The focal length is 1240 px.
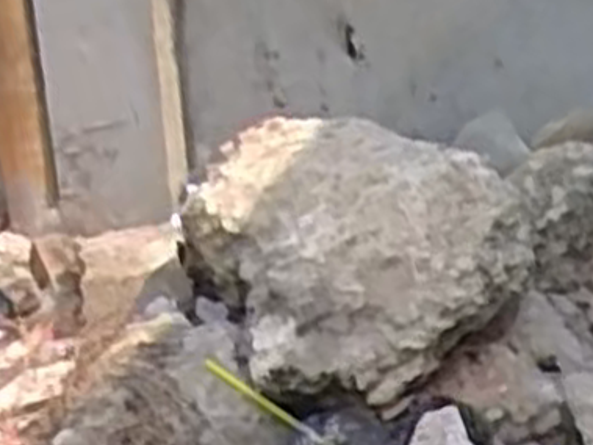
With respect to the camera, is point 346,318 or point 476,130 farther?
point 476,130

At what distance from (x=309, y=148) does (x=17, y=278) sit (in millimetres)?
458

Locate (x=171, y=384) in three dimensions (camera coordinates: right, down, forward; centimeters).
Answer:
(-12.2, 15.8, 120.9)

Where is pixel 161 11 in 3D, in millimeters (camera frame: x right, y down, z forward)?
(-161, -251, 1501)

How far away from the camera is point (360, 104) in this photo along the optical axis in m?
1.60

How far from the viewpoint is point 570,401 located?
4.083ft

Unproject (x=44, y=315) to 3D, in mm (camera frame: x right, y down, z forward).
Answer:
(-314, 117, 1557)

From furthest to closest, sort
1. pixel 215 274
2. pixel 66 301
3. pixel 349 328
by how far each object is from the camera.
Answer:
pixel 66 301 → pixel 215 274 → pixel 349 328

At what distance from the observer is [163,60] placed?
1601 mm

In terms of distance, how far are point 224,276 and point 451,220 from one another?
0.882 feet

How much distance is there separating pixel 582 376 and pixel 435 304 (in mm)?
218

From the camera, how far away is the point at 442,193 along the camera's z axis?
3.993 feet

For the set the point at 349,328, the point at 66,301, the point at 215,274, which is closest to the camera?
the point at 349,328

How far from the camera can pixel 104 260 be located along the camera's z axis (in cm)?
148.8

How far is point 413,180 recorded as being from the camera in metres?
1.22

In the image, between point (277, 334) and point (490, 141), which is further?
point (490, 141)

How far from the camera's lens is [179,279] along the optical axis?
140.4 cm

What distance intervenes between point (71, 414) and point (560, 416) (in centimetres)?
49.2

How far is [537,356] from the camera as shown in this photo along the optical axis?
4.369ft

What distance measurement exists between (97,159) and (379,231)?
22.60 inches

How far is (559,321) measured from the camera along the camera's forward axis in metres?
1.36

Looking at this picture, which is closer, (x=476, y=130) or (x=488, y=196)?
(x=488, y=196)

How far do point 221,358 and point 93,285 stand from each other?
0.30 metres
